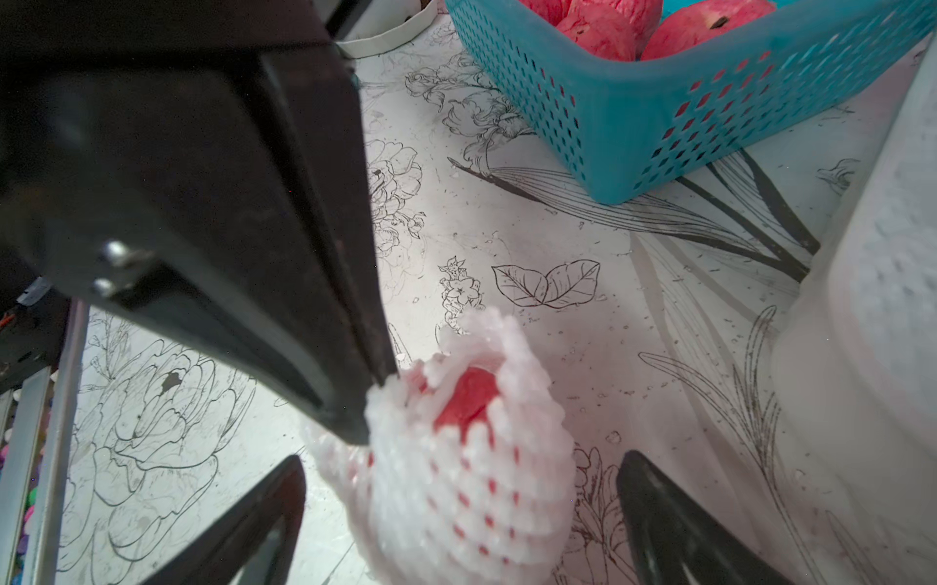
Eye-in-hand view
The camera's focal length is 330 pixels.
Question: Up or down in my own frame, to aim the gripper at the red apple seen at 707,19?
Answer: Move the gripper up.

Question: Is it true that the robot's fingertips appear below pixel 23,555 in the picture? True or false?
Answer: False.

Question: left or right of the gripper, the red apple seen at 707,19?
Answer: Right, that's it.

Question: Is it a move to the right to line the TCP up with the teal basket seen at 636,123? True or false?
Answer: true

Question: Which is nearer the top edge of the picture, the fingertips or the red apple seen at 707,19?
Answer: The red apple seen at 707,19 is nearer the top of the picture than the fingertips.

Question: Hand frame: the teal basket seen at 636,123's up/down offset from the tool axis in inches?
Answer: Estimate: 3.3in up.

